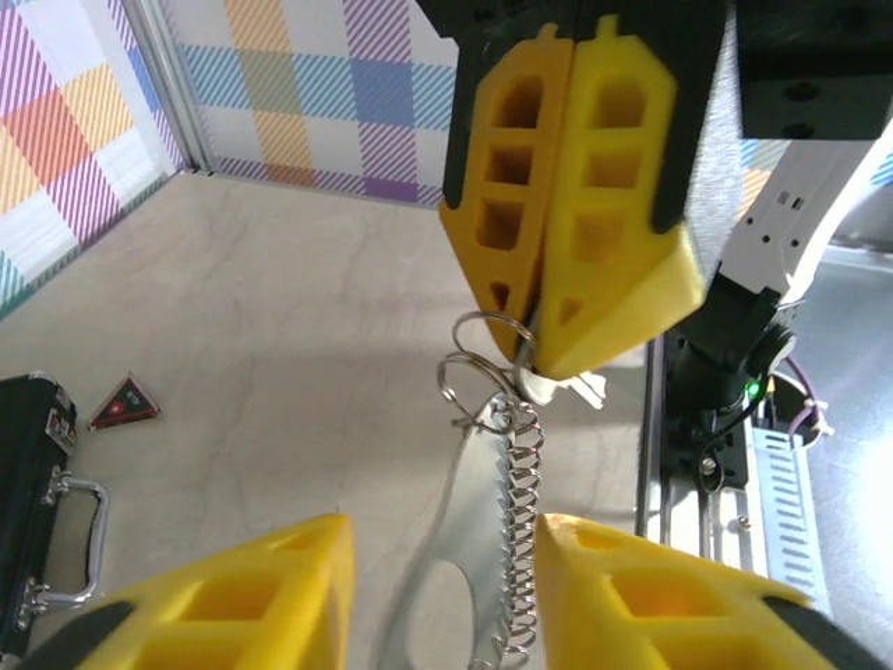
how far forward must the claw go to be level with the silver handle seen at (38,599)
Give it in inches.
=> 7.7 inches
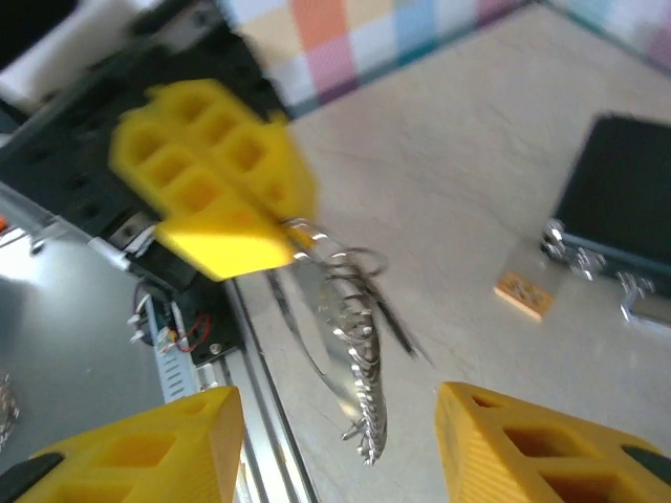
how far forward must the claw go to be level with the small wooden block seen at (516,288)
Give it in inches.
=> 13.5 inches
